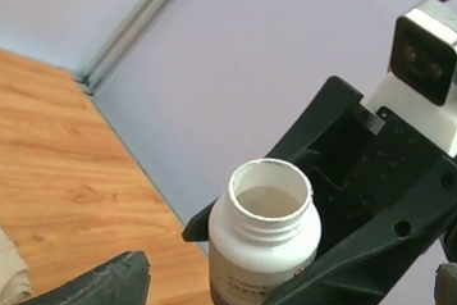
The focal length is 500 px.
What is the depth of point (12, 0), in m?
0.691
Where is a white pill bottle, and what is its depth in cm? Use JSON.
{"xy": [264, 223], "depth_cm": 19.8}
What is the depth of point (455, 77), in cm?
25.4
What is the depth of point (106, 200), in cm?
63.8
